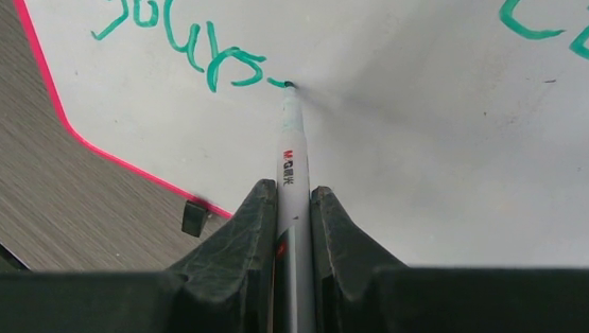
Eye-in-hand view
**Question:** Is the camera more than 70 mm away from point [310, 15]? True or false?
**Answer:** True.

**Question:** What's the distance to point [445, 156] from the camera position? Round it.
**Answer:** 17 cm.

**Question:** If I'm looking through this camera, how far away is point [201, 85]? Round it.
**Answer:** 21 cm.

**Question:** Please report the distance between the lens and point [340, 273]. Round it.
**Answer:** 8 cm.

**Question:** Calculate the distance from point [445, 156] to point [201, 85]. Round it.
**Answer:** 11 cm.

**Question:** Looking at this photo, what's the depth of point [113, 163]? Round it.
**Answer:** 34 cm.

